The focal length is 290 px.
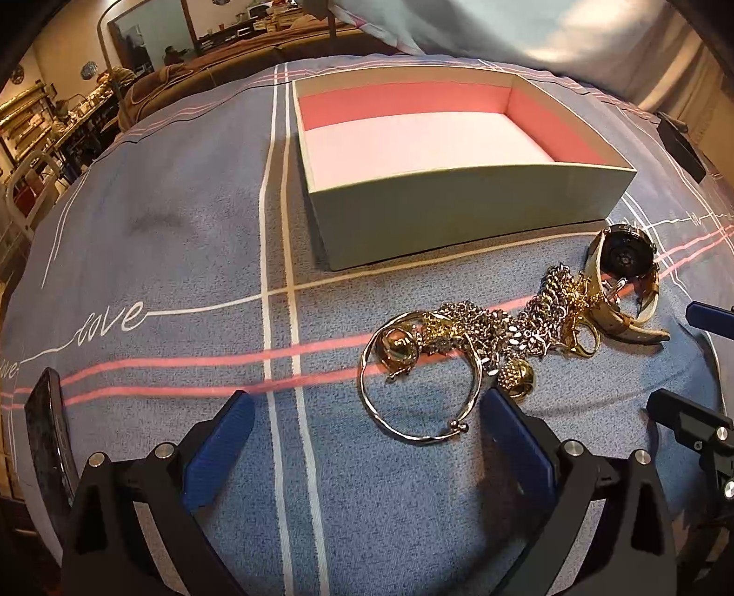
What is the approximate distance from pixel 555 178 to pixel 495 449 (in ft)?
0.41

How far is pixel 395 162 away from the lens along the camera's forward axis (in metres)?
0.17

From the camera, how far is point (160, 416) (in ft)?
0.32

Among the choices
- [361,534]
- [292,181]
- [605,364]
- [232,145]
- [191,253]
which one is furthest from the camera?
[232,145]

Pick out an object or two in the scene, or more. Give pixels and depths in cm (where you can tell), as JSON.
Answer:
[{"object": "open cardboard box", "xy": [462, 214], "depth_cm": 11.8}, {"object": "dark phone", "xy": [48, 437]}, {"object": "blue bedspread", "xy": [183, 256], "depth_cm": 14.6}, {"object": "thin open silver bangle", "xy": [415, 391]}]

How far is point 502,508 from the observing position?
0.08m

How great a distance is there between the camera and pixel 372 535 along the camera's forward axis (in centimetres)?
7.6

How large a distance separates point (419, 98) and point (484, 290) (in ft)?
0.58

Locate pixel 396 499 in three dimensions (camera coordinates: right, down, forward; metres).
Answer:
(0.011, 0.074, 0.085)

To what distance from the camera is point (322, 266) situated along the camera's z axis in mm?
136

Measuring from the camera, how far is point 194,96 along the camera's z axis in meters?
0.29

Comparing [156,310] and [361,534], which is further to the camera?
[156,310]

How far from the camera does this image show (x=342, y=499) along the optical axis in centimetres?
8.5

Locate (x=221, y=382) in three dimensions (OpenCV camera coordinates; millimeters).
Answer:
(-64, 36, 109)

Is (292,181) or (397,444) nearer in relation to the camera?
(397,444)

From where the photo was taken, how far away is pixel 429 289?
128mm

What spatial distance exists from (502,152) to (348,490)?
23.2 centimetres
